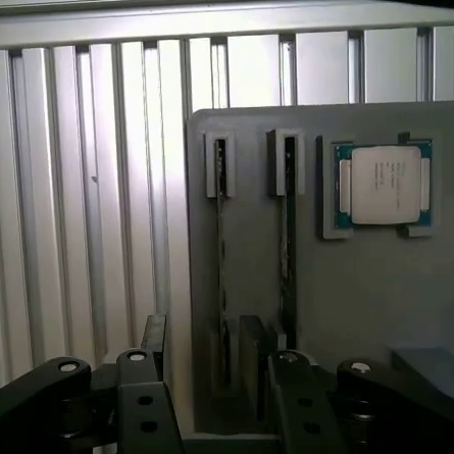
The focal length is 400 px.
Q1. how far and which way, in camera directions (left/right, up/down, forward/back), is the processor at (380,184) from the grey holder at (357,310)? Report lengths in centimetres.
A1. right: 0.3, up: 7.3, back: 1.9

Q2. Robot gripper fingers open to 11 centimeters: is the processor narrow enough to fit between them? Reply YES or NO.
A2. YES

